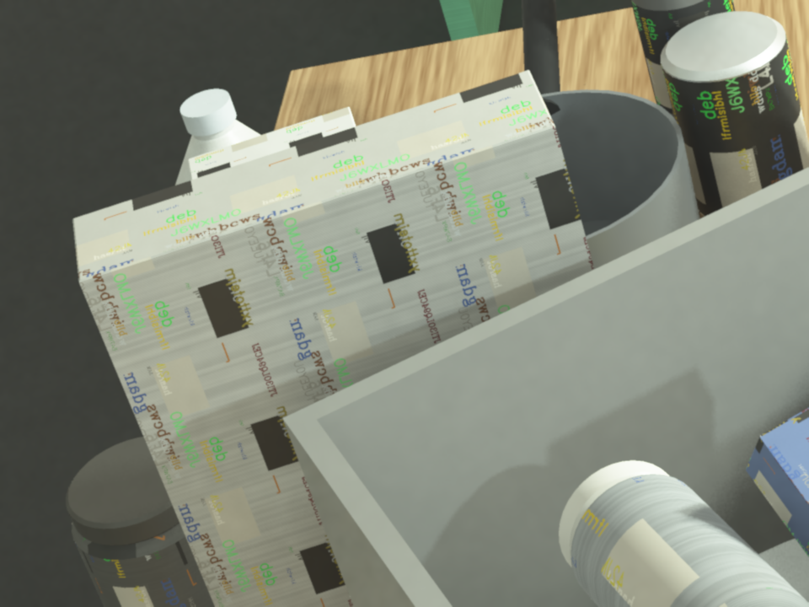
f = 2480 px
* **the jar @ (661, 546) depth from viewpoint:** 0.982 m.
* **closer to viewer the spot at (276, 554) vs the can @ (735, 105):** The spot at (276, 554).
* **measured depth of the spot at (794, 208):** 1.104 m.
* **farther one between the spot at (309, 596) and the spot at (154, 158):** The spot at (154, 158).
* **more distant: the spot at (115, 376) or the spot at (267, 545):** The spot at (115, 376).
* **the spot at (634, 181) camera range:** 1.492 m.
